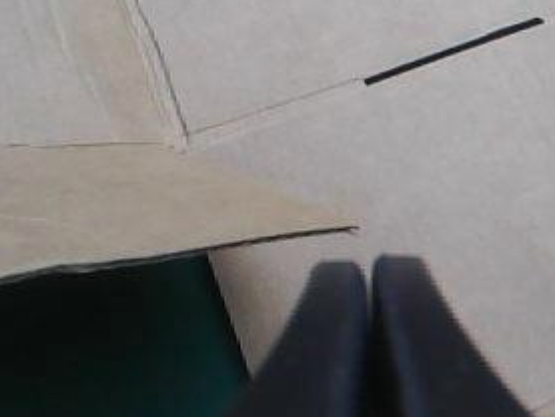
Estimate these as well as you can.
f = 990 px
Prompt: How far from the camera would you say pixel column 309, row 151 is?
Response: 28.9 centimeters

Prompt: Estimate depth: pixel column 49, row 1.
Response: 31.6 centimeters

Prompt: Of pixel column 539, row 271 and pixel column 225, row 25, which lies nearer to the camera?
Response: Pixel column 539, row 271

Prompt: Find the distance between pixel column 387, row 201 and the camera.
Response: 28.0 centimeters

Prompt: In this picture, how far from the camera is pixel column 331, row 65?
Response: 30.1 centimeters

